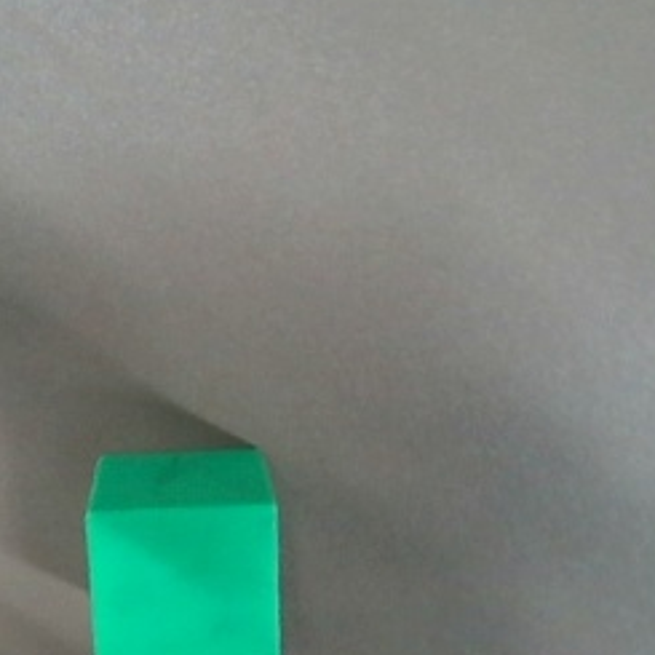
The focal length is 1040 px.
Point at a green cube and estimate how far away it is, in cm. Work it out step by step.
Pixel: (183, 565)
Edges: (90, 568), (279, 561)
Apparent size = sqrt((279 - 90)^2 + (568 - 561)^2) = 189 px
Physical size ≈ 3.3 cm
Distance from the camera = focal length * physical size / apparent size = 1040 * 3.3 / 189 = 18.2 cm
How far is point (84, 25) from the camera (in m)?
0.19
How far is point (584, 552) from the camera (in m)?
0.22
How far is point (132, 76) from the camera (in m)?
0.19
